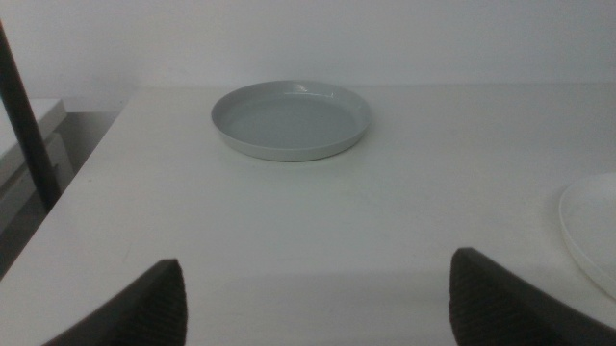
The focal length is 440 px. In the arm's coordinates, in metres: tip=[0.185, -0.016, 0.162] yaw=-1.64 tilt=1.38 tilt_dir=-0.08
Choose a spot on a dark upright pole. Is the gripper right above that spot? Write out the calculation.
Dark upright pole: pixel (24, 126)
Going straight down, the gripper lands: below the image
Offset right in the image: about -0.241 m
Offset up in the image: about 0.253 m
Image right, in the arm's axes = (cos(yaw), sin(yaw)) = (cos(-1.64), sin(-1.64)) = (-0.069, -0.998)
Image up, in the arm's axes = (-sin(yaw), cos(yaw)) = (0.998, -0.069)
Move = offset right * image right + offset up * image up = -0.241 * (-0.069, -0.998) + 0.253 * (0.998, -0.069) = (0.269, 0.223) m
Target = tip + move = (0.185, -0.016) + (0.269, 0.223) = (0.454, 0.207) m
Distance to move = sqrt(0.269^2 + 0.223^2) = 0.349 m
Lined up (within 0.02 m)? 0.349 >= 0.02, so no
